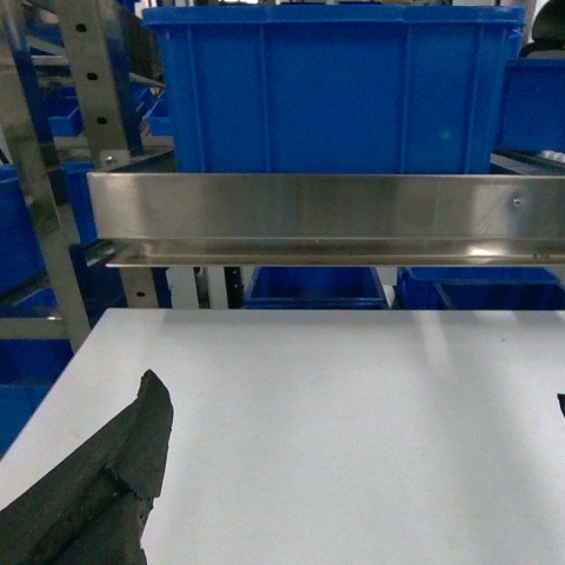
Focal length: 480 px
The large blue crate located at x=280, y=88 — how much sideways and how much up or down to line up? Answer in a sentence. Aiming the tool tip at the large blue crate located at x=280, y=88 without moving forward requires 5.5 cm left and 0.5 cm up.
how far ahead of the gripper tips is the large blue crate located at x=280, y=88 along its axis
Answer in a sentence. The approach-axis offset between the TCP and the large blue crate located at x=280, y=88 is 42.4 cm.
